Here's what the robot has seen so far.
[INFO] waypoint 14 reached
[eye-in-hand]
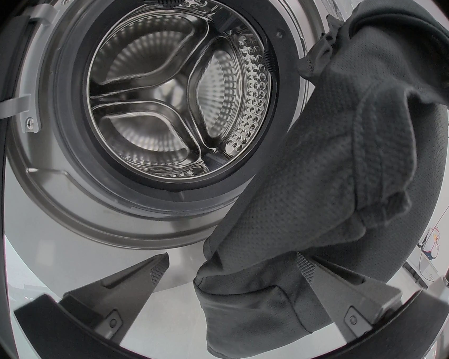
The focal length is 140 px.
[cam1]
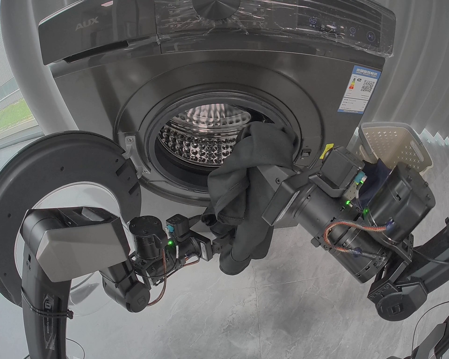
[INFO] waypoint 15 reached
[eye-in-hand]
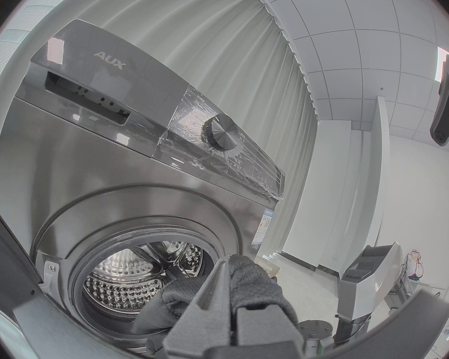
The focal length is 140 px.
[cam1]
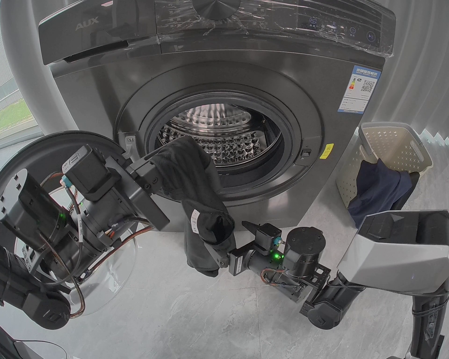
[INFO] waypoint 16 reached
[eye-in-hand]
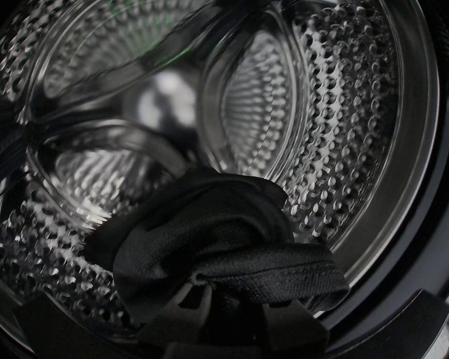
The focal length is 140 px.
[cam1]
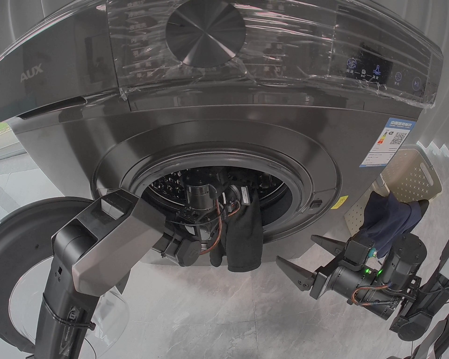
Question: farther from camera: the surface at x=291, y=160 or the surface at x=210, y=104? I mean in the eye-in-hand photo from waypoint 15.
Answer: surface at x=291, y=160

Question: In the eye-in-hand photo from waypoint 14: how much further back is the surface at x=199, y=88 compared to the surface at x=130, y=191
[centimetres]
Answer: 21.9

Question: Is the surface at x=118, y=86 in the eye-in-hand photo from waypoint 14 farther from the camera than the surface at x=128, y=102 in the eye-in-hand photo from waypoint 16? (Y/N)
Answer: Y.

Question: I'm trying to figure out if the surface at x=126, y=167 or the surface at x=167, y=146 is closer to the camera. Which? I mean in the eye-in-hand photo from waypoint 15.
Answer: surface at x=126, y=167

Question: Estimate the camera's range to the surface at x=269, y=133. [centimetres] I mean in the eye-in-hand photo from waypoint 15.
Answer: 120.9

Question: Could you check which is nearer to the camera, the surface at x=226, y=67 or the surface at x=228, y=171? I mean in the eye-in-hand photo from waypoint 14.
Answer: surface at x=228, y=171

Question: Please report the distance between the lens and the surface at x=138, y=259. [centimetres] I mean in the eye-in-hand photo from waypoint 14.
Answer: 18.4

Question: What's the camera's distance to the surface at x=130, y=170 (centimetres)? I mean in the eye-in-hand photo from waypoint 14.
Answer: 17.7

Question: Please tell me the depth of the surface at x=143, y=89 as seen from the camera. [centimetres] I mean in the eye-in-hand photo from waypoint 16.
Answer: 12.9

